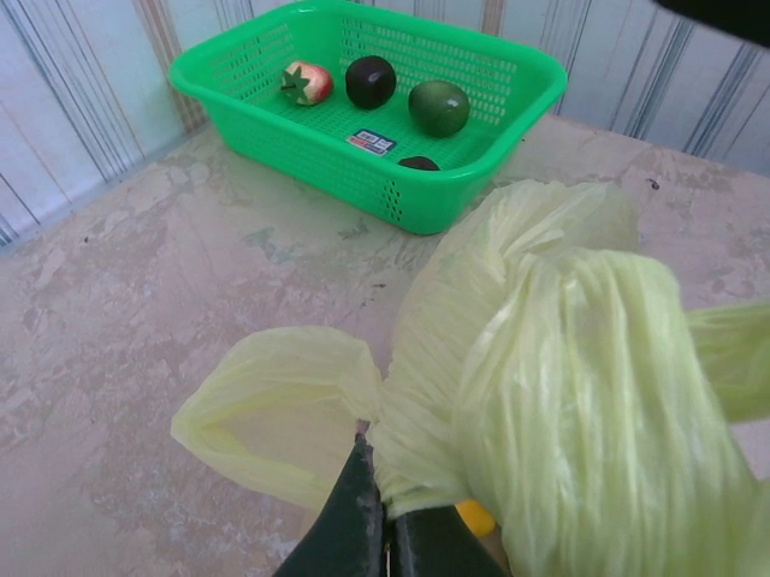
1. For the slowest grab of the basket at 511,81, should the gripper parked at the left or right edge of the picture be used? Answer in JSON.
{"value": "left"}
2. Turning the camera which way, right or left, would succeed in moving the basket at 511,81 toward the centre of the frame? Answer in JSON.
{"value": "right"}
